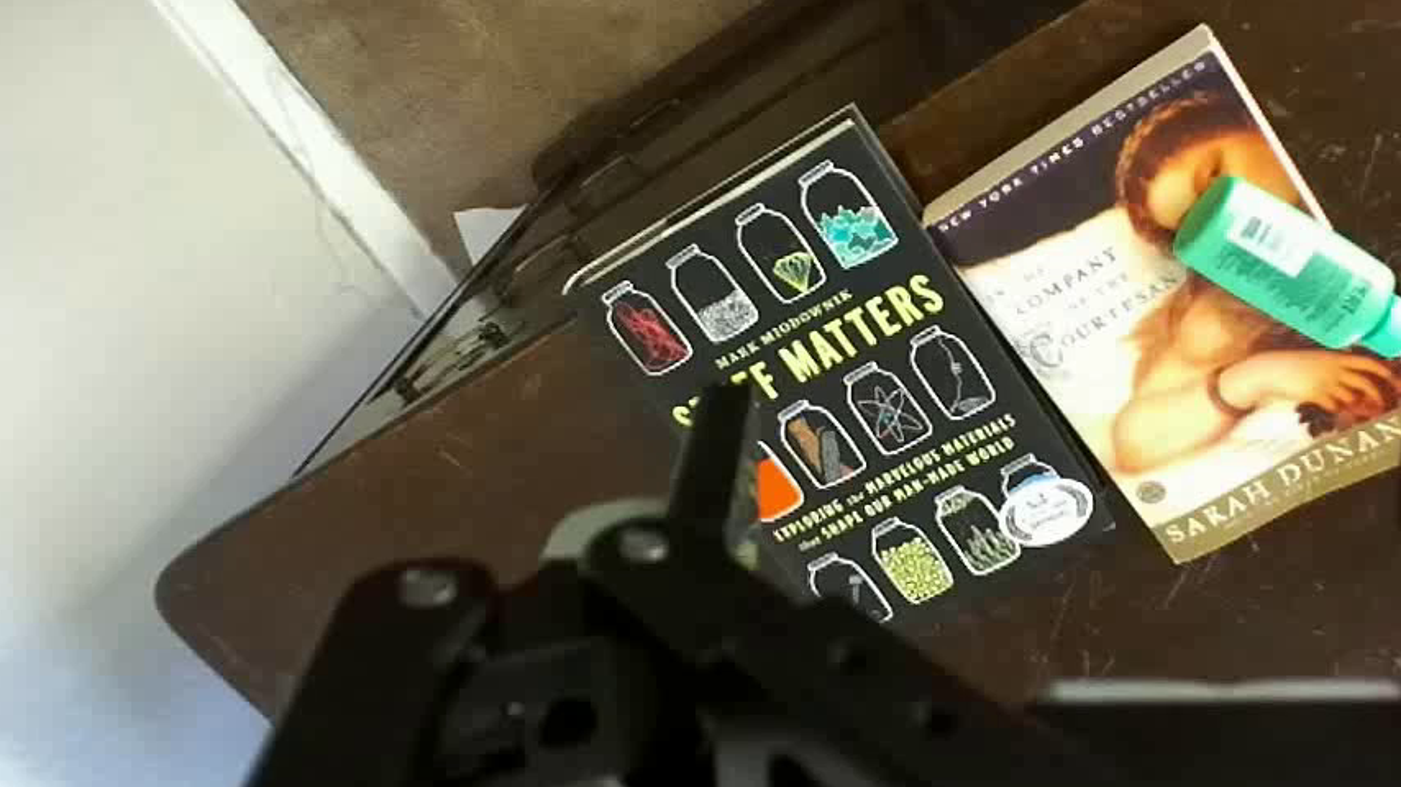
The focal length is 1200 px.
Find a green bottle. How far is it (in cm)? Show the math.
Pixel: (1257, 246)
Endpoints: (1276, 318), (1329, 230)
Apparent size = √((1329 − 1276)² + (318 − 230)²) = 103 px
True size ≈ 3.9 cm
Distance from the camera = focal length × true size / apparent size = 1200 × 3.9 / 103 = 45.4 cm
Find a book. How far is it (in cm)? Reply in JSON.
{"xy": [1236, 418], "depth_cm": 51.3}
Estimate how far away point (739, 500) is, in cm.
13.0
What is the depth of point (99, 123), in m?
1.09
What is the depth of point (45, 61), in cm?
107.4
